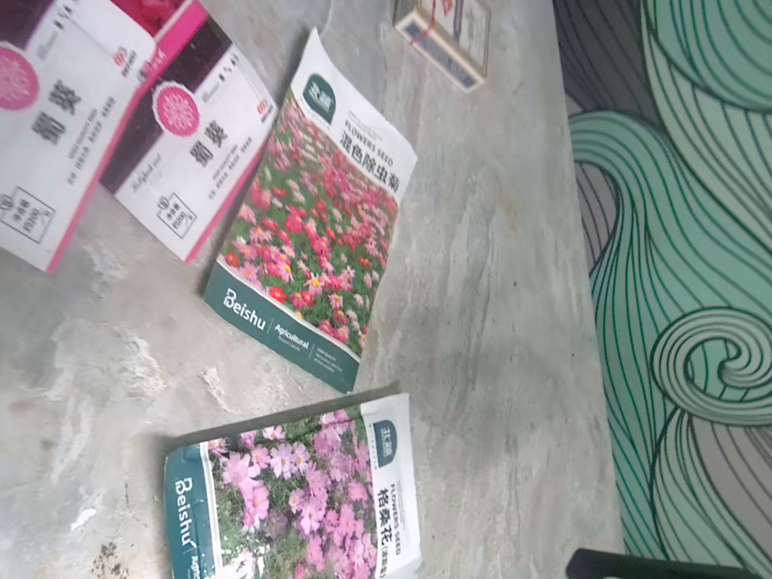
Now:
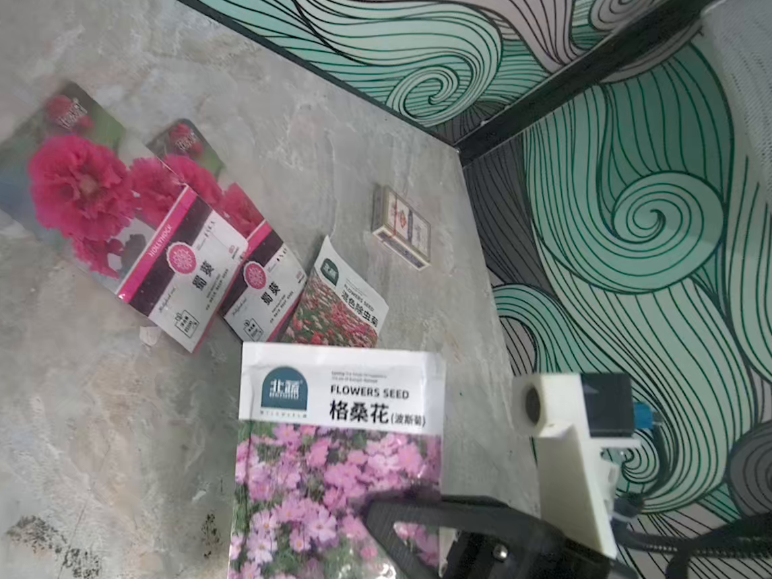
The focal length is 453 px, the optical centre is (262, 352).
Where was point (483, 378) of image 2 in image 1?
[546, 256]
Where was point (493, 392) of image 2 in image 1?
[557, 275]
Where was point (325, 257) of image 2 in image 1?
[312, 71]
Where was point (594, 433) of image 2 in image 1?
moved
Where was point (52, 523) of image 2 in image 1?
out of view
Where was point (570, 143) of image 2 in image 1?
out of view
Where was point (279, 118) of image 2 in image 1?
out of view
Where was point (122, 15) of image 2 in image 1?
out of view
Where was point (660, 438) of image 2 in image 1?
out of view
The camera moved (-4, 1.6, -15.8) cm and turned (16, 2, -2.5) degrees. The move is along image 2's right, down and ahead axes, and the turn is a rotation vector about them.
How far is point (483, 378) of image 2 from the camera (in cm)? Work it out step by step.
Same point in image 1: (546, 256)
Lens distortion: small
Without the rotation = (546, 256) rotated by (-16, -2, 2.5) degrees = (521, 396)
Parallax in x = 521 - 483 = 38 px
Pixels from centre = 521 - 262 = 259 px
Depth = (focal length × move right - pixels from centre × move ahead) / parallax = (453 × (-4) - 259 × (-15.8)) / 38 = (-1812 - (-4092.2)) / 38 = 2280.2 / 38 = 60.0 cm
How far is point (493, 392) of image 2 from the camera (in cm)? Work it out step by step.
Same point in image 1: (557, 275)
Lens distortion: small
Without the rotation = (557, 275) rotated by (-16, -2, 2.5) degrees = (534, 415)
Parallax in x = 534 - 493 = 41 px
Pixels from centre = 534 - 262 = 272 px
Depth = (focal length × move right - pixels from centre × move ahead) / parallax = (453 × (-4) - 272 × (-15.8)) / 41 = (-1812 - (-4297.6)) / 41 = 2485.6 / 41 = 60.6 cm
